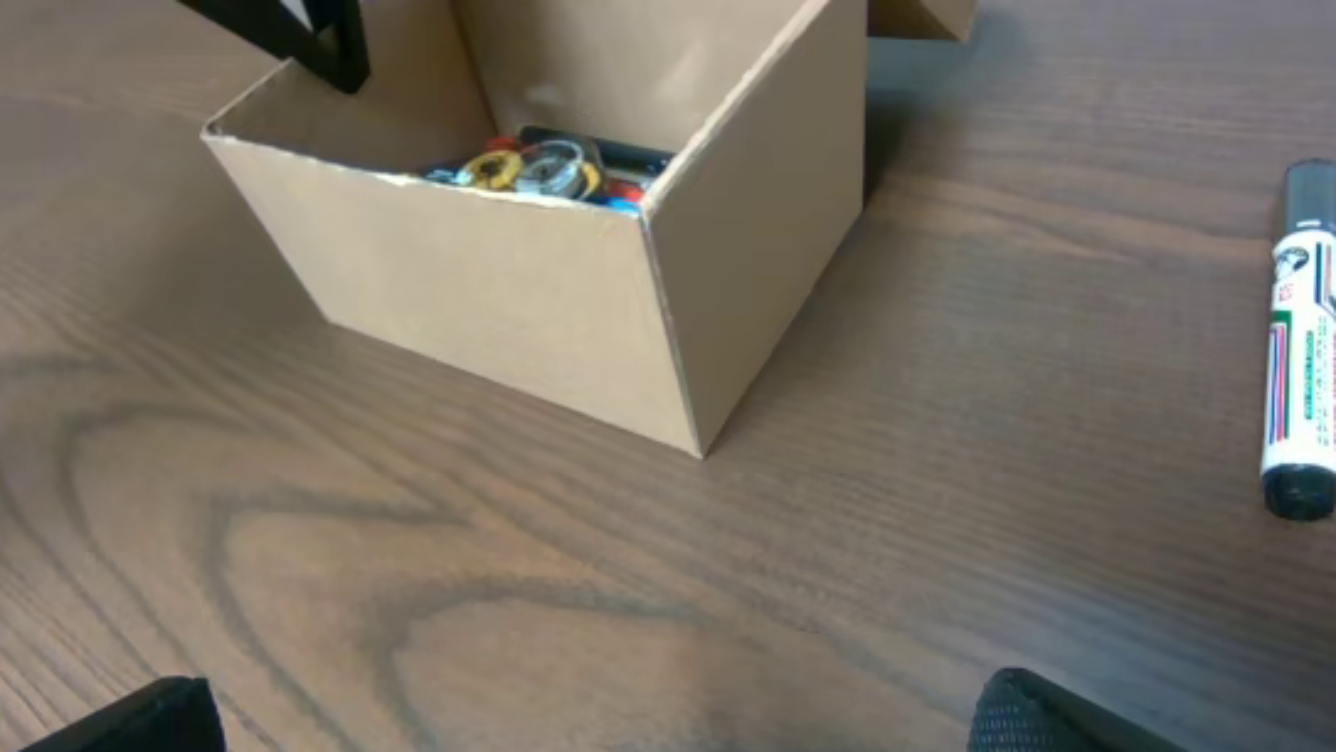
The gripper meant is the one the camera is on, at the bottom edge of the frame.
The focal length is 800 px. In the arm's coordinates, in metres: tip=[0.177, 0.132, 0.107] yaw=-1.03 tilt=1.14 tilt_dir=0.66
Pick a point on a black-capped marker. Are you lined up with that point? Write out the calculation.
Black-capped marker: pixel (1302, 430)
Where the gripper would land if it went straight down: below the image
Gap right in the image ~ 0.162 m
Gap up in the image ~ 0.100 m
Image right, in the arm's axes = (cos(yaw), sin(yaw)) = (cos(-1.03), sin(-1.03)) = (0.515, -0.857)
Image up, in the arm's axes = (-sin(yaw), cos(yaw)) = (0.857, 0.515)
Move = gap right * image right + gap up * image up = 0.162 * (0.515, -0.857) + 0.100 * (0.857, 0.515) = (0.169, -0.087) m
Goal = tip + move = (0.177, 0.132) + (0.169, -0.087) = (0.346, 0.045) m
Length of the move = sqrt(0.169**2 + (-0.087)**2) = 0.190 m
Lined up (within 0.02 m)? 0.190 >= 0.02, so no
